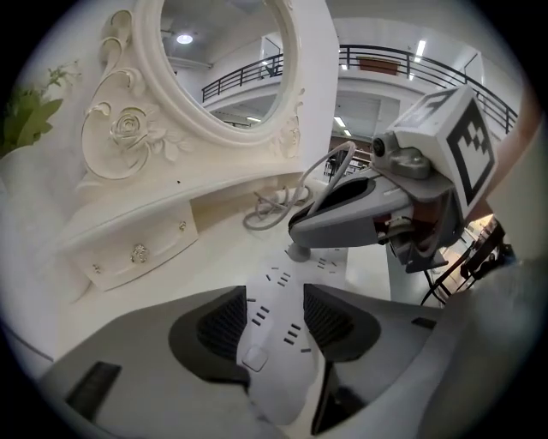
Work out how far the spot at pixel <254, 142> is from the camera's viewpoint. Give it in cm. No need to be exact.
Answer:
34 cm
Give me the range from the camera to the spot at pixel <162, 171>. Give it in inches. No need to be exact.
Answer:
7 in
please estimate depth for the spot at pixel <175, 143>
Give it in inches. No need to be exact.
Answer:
8 in
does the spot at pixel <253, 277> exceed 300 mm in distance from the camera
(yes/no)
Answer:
No
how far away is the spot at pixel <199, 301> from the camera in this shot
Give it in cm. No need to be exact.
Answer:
6 cm
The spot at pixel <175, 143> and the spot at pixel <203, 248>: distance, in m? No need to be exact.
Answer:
0.21 m
